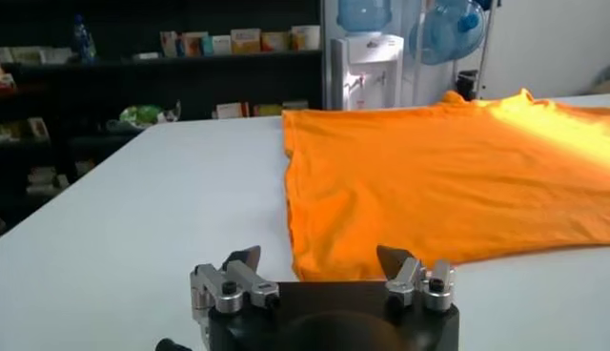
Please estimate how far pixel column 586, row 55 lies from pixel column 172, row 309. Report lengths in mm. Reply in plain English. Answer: The real-world distance between pixel column 586, row 55 and pixel column 172, row 309 is approximately 2613 mm.
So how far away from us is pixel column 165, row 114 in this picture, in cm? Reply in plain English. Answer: The estimated depth of pixel column 165, row 114 from the camera is 176.1 cm.
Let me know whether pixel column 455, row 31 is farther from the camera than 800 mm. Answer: Yes.
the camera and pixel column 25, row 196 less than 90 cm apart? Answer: No.
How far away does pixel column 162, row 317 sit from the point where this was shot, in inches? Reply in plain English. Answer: Seen from the camera, pixel column 162, row 317 lies at a depth of 8.1 in.
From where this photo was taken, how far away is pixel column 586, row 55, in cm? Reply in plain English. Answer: The distance between the lens and pixel column 586, row 55 is 190.5 cm.
